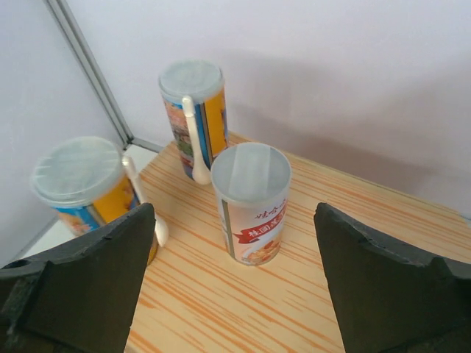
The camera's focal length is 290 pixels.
[request] Is more or less of the white lid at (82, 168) found on the photo's left half than on its right half?
[reply] more
[request] Which way should a virtual pan shift the view, left or right, so that the white lid drifts toward the edge?
[reply] right
